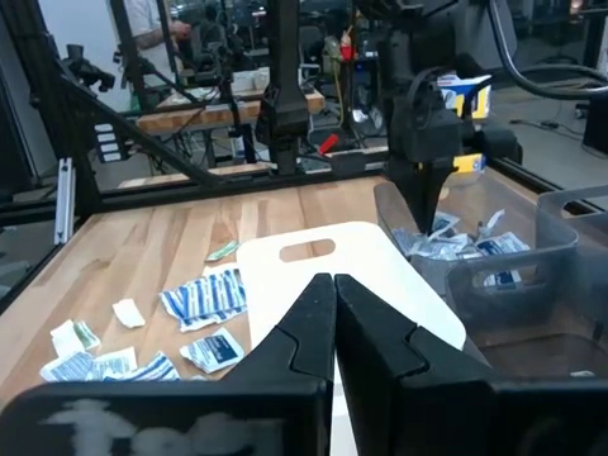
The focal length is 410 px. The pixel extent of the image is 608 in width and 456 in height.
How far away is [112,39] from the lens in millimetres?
2312

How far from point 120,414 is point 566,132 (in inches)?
177.90

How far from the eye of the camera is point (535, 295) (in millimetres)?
339

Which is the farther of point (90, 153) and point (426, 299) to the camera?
point (90, 153)

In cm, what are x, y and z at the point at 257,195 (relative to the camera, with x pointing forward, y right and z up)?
(73.8, -8.3, 5.8)

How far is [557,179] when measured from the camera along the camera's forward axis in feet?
9.256

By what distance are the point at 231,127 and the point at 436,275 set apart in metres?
1.566

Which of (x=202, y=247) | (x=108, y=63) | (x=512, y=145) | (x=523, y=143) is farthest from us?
(x=523, y=143)

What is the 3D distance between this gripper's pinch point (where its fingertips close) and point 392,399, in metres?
0.046

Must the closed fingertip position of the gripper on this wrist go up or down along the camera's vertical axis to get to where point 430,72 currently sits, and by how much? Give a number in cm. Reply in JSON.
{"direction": "up", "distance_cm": 16.1}

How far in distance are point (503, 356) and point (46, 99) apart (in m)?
0.724

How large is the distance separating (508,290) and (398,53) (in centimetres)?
24.0

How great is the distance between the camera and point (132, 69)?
2.257m

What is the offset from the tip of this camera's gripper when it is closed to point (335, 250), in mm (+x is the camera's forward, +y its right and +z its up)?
(309, 21, -4)

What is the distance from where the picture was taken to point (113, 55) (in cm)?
233.1

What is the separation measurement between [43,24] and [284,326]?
2.451 ft

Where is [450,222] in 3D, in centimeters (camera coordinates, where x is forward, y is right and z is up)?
(48.2, 17.1, 0.7)

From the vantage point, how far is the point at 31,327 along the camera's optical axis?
1.457 ft

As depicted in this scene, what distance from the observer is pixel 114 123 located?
694 mm

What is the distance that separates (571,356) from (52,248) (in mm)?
673

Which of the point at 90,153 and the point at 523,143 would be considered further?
the point at 523,143

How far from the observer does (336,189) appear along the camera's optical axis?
729mm

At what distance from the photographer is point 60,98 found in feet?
2.150

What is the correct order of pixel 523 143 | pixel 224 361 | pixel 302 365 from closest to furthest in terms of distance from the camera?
pixel 302 365
pixel 224 361
pixel 523 143

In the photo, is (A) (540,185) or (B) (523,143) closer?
(A) (540,185)

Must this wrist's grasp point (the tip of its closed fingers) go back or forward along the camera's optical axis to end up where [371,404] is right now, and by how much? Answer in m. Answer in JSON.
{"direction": "back", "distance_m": 0.035}

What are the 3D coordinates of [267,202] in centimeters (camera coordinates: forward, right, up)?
(70.7, -6.2, 4.4)
